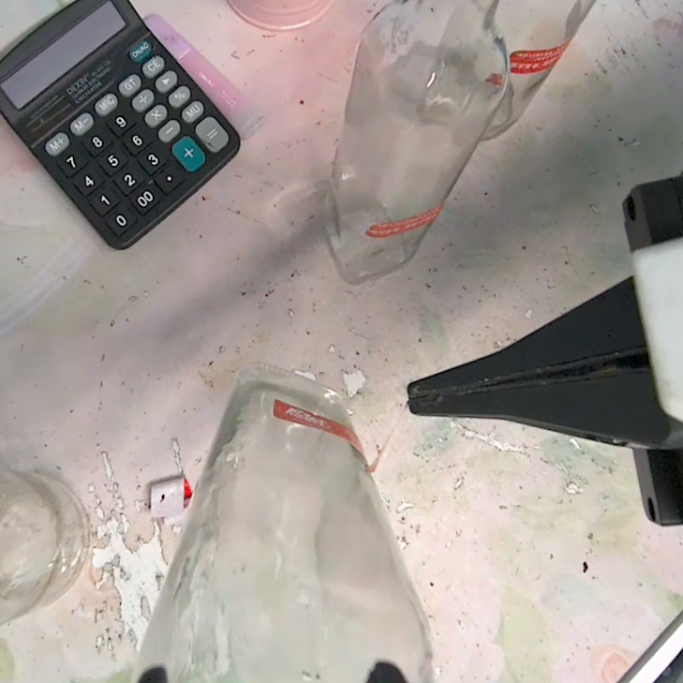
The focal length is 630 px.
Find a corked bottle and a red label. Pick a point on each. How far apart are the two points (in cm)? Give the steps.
Corked bottle: at (430, 68), depth ≈ 24.8 cm
Red label: at (417, 220), depth ≈ 35.1 cm
Offset across the image ≈ 4.6 cm
Depth offset = 35.1 - 24.8 = 10.3 cm
Distance = √(offset across the image² + depth offset²) = √(4.6² + 10.3²) = 11.3 cm
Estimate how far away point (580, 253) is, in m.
0.44
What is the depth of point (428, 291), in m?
0.43
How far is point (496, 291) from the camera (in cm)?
43.3
